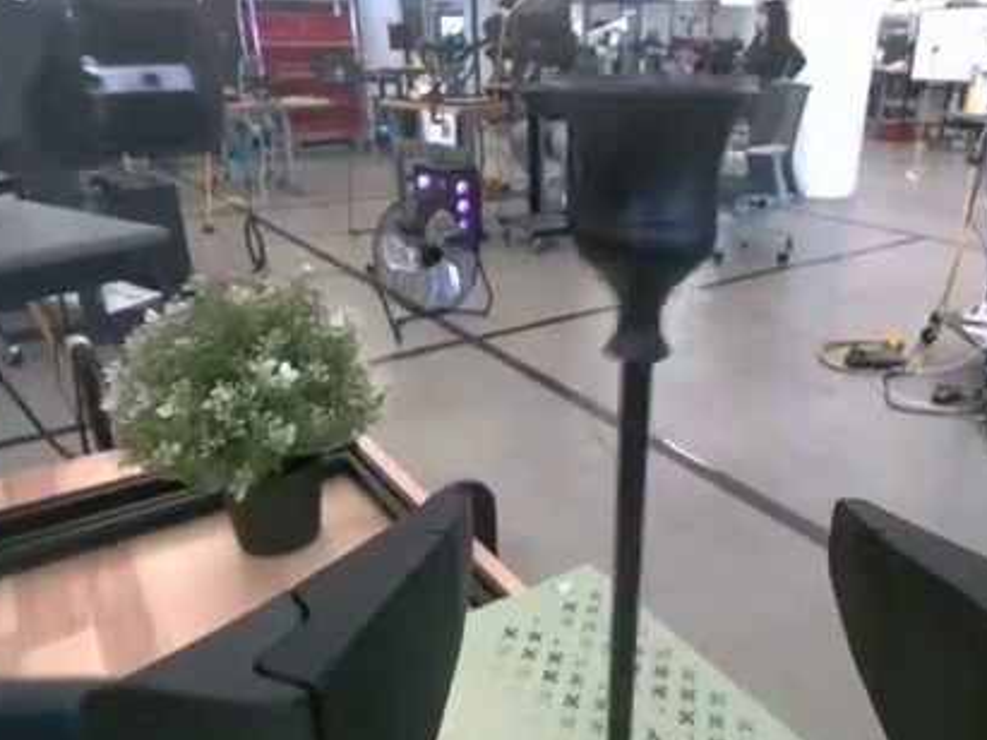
(1) The small green potted plant at (x=246, y=395) less wide than 0.081 m?
Solution: nope
(2) Please tell me the depth of the small green potted plant at (x=246, y=395) as seen from the camera. Round it. Answer in a sentence.
Solution: The distance between the camera and the small green potted plant at (x=246, y=395) comes out to 0.51 m.
